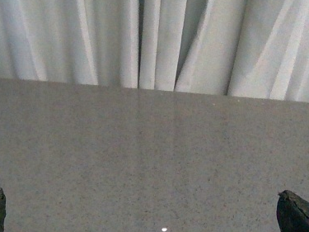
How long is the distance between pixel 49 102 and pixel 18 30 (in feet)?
0.55

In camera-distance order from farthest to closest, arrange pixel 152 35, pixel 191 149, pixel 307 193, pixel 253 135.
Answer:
1. pixel 152 35
2. pixel 253 135
3. pixel 191 149
4. pixel 307 193

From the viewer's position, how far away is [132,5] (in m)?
0.58

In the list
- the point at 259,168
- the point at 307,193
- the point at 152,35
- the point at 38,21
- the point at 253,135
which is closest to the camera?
the point at 307,193

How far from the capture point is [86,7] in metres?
0.61

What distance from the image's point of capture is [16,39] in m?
0.66

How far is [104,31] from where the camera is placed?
0.64 m

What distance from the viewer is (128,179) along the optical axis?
445mm

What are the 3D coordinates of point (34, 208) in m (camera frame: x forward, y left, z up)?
(0.389, 0.149, -0.114)

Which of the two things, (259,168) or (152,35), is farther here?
(152,35)

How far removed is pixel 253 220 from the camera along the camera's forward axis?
0.40 m

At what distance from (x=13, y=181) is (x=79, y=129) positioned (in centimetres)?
15.0

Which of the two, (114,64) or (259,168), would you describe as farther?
(114,64)

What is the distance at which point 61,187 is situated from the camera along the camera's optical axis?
0.42 m

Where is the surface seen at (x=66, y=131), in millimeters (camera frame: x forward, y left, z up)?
(537, 148, -26)

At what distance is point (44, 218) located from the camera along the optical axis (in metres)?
0.38

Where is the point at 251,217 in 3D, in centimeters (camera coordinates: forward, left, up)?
(39.8, -11.3, -12.0)

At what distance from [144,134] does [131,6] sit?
0.752ft

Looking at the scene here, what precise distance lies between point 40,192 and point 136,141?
0.561 feet

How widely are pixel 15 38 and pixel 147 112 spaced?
0.32 meters

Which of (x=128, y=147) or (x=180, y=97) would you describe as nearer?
(x=128, y=147)

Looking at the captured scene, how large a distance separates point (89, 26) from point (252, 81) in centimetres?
32.1

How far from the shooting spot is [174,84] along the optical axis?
0.66 meters
